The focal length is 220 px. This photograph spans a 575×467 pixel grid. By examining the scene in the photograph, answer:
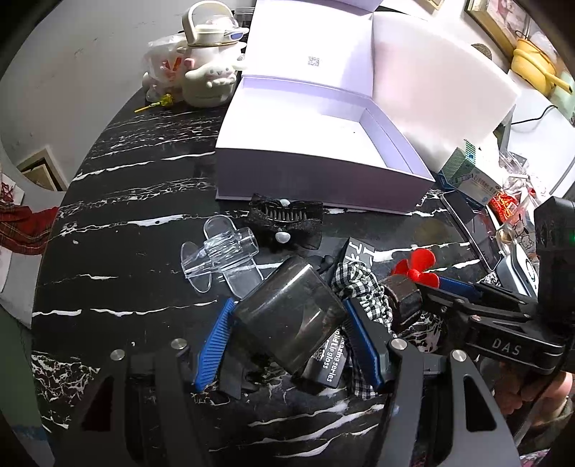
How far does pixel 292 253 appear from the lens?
0.18m

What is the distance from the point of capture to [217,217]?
0.18m

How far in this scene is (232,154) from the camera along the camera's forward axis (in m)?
0.16

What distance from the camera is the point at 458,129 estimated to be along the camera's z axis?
0.790 feet

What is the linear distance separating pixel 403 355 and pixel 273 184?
167mm

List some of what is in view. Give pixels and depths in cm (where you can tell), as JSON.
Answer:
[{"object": "black lip gloss box", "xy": [329, 363], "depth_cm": 12.2}, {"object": "open lavender box", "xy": [316, 140], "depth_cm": 28.2}, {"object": "white foam block", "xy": [438, 83], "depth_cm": 20.8}, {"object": "clear plastic clip", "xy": [219, 252]}, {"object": "checked scrunchie", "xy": [359, 284], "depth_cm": 12.5}, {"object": "smoky translucent plastic case", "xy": [291, 316], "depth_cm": 9.5}]

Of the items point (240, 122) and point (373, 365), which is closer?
point (373, 365)

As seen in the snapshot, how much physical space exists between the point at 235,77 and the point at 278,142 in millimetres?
136

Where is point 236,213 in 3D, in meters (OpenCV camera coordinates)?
(-0.046, -0.027, 0.197)

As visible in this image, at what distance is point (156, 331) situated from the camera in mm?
130

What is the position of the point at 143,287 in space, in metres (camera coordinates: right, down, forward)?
(-0.112, 0.035, 0.144)

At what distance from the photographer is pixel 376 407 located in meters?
0.12

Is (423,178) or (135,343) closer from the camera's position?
(135,343)

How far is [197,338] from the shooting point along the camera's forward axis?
78 millimetres

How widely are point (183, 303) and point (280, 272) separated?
0.09m

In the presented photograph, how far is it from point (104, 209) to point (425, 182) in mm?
341

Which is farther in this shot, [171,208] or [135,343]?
[171,208]

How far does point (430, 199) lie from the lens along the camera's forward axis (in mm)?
271
